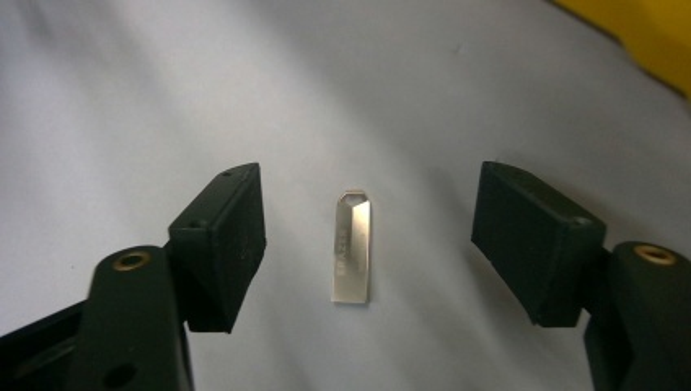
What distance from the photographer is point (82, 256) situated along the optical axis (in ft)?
0.497

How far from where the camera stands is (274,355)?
0.117 m

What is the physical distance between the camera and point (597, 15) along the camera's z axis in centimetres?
11.4

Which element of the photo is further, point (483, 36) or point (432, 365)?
point (483, 36)

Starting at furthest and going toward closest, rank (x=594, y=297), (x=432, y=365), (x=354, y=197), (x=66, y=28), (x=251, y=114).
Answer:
(x=66, y=28) > (x=251, y=114) > (x=354, y=197) > (x=432, y=365) > (x=594, y=297)

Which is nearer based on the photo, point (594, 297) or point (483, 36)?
point (594, 297)

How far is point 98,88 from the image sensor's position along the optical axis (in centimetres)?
18.0

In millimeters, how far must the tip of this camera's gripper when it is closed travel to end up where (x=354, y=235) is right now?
11

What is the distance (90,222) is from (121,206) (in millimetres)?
17

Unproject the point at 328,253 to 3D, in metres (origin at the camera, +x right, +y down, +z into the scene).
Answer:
(-0.005, 0.020, 0.122)

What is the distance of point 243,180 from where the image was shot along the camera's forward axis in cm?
9.2

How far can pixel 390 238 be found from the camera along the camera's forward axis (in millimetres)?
117

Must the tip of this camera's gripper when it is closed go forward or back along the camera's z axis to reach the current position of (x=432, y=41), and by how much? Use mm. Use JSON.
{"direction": "forward", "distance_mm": 22}

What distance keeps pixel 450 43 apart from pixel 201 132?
10.8cm

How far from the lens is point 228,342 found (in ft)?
0.401

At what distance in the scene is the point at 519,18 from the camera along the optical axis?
127 mm

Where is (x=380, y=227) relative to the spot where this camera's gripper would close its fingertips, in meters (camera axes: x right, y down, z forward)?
(0.003, 0.002, 0.007)

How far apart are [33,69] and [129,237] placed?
0.136 meters

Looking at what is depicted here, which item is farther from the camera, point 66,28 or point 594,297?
point 66,28

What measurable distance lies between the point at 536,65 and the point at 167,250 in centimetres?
12.6

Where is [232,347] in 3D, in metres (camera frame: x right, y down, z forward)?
(-0.039, 0.052, 0.121)

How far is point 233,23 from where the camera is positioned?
167 millimetres

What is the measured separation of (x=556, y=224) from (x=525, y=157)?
49mm

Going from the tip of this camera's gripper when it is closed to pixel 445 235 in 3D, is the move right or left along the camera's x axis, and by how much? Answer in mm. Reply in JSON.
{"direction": "right", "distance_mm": 23}

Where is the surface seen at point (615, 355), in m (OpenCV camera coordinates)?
(0.047, 0.028, 0.061)

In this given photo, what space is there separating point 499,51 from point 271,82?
90 mm

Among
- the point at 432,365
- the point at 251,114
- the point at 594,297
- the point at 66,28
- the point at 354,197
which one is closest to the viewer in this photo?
the point at 594,297
